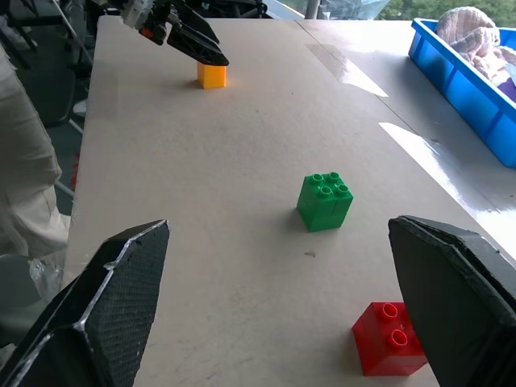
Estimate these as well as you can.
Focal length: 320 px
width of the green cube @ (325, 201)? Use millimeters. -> 49 millimetres.
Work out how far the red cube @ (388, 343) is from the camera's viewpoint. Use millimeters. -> 168 millimetres.
